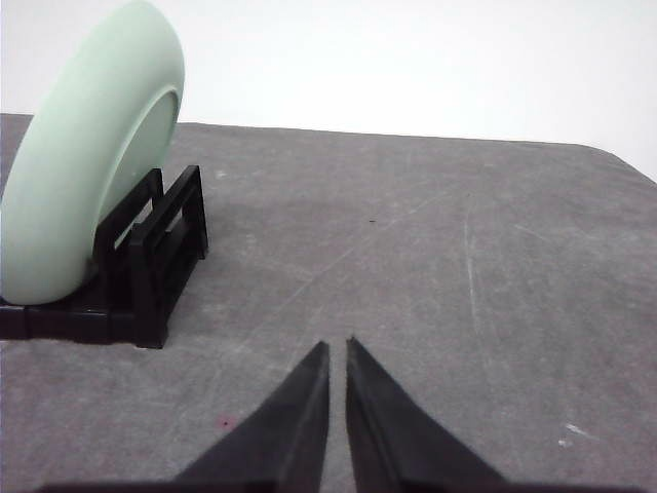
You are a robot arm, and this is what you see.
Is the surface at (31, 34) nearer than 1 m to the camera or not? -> Yes
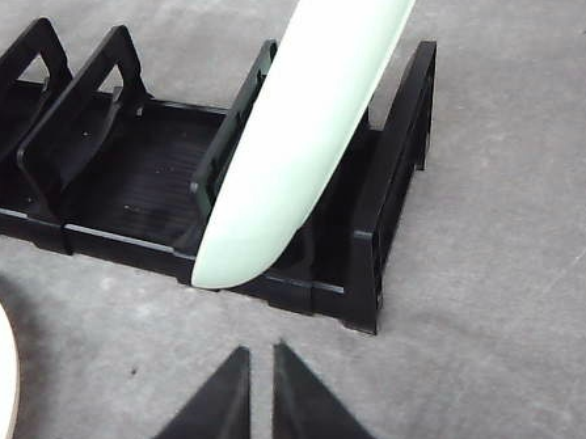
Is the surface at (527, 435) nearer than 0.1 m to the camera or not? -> No
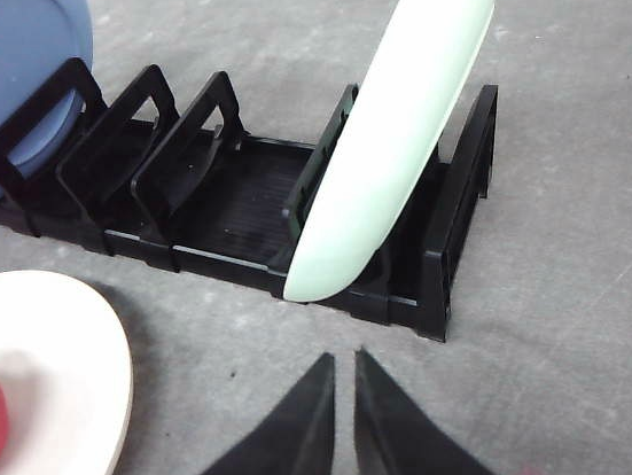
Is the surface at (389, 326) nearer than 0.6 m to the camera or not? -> Yes
